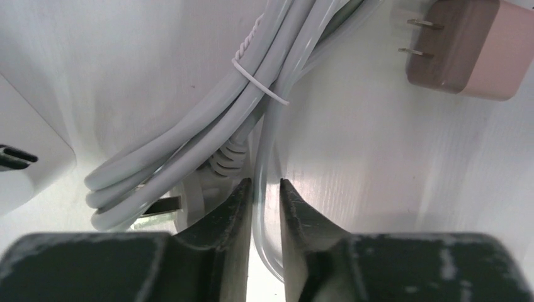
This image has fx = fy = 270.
If the arms must not cross, with one working from the image's left and the other from its right, which object goes to the left arm, the brown-pink adapter located at 471,58 or the white charger located at 24,141?

The white charger.

If the hand sits mid-frame, which side of it, left or right, has less room to spare because of the brown-pink adapter located at 471,58?

Right.

Is nudging the white charger located at 24,141 to the left in the camera frame the way to close the gap between it and the gripper?

No.

